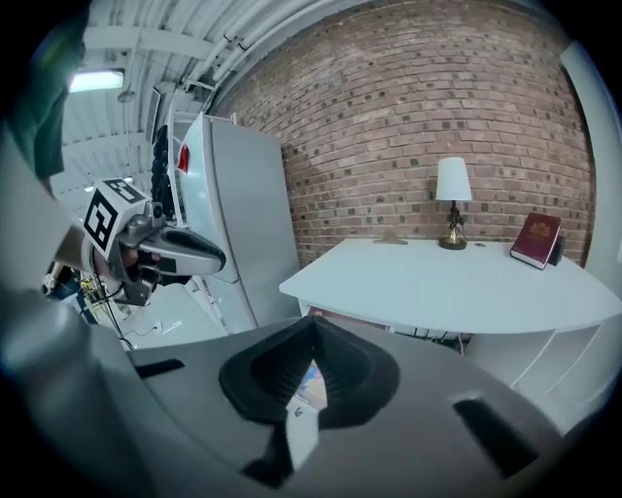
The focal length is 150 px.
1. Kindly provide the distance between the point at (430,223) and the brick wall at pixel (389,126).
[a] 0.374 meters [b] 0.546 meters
b
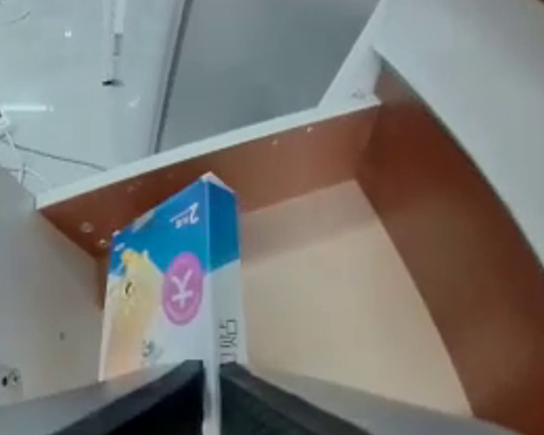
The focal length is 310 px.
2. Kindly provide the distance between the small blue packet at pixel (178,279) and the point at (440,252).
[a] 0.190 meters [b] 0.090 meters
a
